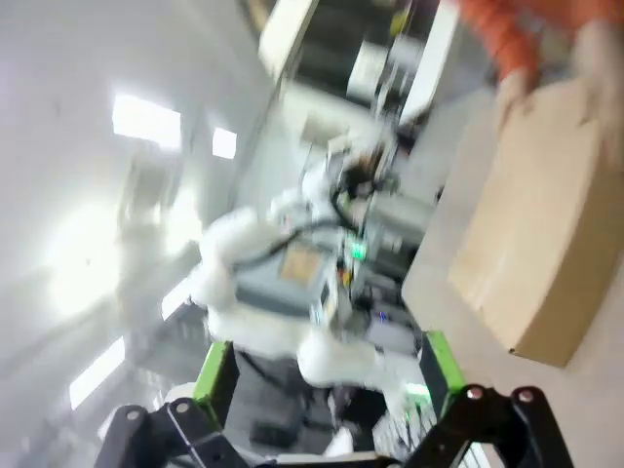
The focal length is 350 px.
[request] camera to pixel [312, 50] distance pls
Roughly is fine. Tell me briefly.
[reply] In camera coordinates, pixel [312, 50] has a depth of 484cm.
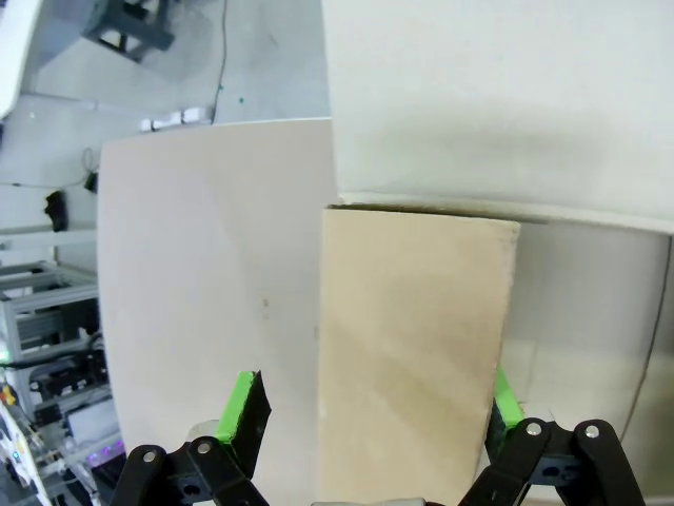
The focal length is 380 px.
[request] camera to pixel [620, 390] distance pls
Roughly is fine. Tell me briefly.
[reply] In camera coordinates, pixel [620, 390] has a depth of 23cm.
